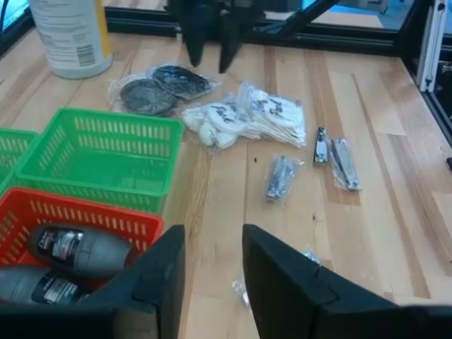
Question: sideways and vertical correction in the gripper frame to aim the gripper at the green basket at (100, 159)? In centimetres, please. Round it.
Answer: Left: 12 cm, down: 6 cm.

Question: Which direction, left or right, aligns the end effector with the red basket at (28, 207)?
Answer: left

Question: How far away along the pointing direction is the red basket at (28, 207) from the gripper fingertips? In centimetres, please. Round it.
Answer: 18 cm.

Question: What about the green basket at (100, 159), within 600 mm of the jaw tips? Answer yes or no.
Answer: Yes

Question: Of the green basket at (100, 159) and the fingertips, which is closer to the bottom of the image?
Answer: The fingertips.

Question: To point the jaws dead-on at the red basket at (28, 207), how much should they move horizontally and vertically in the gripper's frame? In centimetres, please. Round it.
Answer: Left: 17 cm, down: 7 cm.

